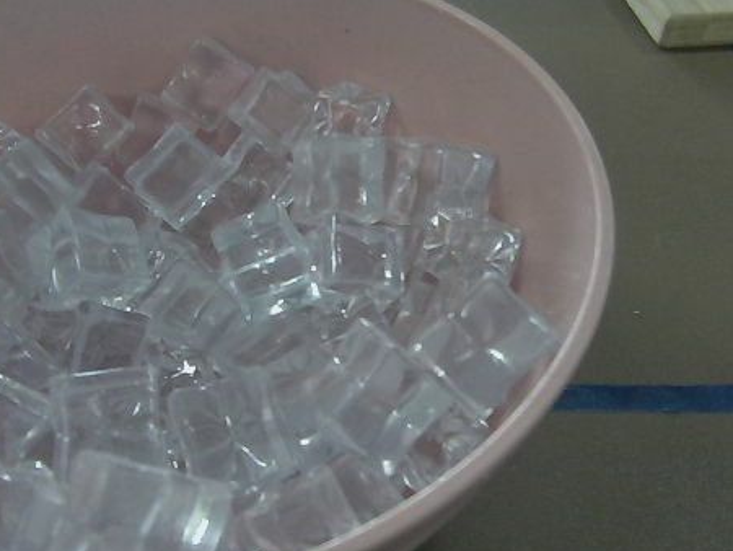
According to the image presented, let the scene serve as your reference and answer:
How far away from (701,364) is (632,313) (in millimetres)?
27

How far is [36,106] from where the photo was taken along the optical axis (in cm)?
22.6

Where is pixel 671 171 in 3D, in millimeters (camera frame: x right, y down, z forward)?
(125, -43, 320)

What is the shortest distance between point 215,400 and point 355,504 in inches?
1.57

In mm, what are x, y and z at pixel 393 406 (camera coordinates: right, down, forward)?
(6, 28, 162)

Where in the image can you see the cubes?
(157,357)

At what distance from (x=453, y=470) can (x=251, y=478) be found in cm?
5.4

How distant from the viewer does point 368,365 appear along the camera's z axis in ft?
0.548

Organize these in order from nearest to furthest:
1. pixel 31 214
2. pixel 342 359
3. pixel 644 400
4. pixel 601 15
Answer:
pixel 342 359 < pixel 31 214 < pixel 644 400 < pixel 601 15

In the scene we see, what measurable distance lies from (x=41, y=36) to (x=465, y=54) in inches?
4.98

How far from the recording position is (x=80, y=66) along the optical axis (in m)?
0.228

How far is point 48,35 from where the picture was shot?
223 millimetres

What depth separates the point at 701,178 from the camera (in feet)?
1.041

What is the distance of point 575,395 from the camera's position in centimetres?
24.3

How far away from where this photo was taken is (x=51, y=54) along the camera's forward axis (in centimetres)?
22.5

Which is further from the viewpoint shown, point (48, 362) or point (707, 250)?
point (707, 250)

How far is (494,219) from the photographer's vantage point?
20.3cm

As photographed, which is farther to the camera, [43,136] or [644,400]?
[644,400]
